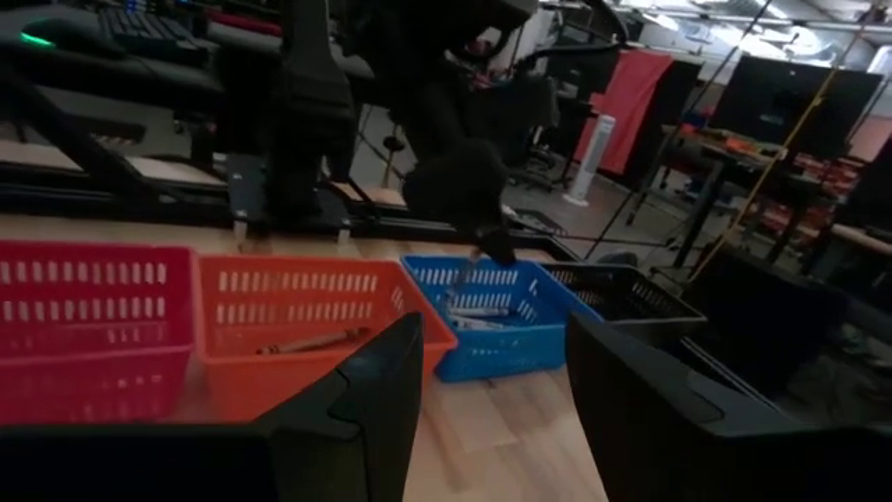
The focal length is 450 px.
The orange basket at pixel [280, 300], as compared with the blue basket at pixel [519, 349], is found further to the left in the image.
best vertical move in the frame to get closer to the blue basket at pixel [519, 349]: down
